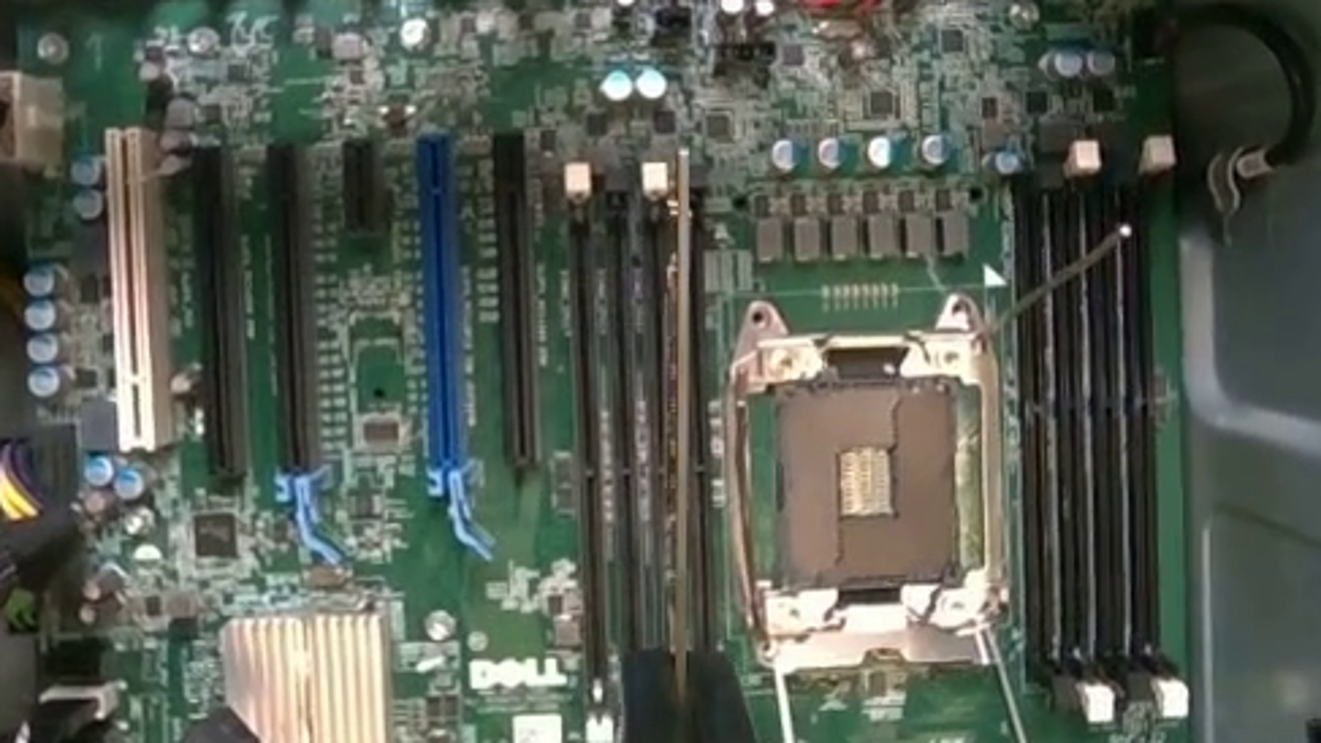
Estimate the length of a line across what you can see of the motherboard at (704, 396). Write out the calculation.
Actual size ≈ 32.2 cm
Endpoints: (38, 416), (1176, 383)
Size in pixels = √((1176 - 38)² + (416 - 383)²) = 1138 px
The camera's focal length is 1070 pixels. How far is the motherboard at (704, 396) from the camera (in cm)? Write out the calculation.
Depth = focal length · actual size / size in pixels = 1070 · 32.2 / 1138 = 30.3 cm
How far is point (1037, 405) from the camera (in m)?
0.299
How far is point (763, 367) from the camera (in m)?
0.300
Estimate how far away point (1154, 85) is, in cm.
30.2
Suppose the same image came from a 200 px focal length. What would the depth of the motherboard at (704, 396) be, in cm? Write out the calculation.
Depth = focal length · actual size / size in pixels = 200 · 32.2 / 1138 = 5.7 cm
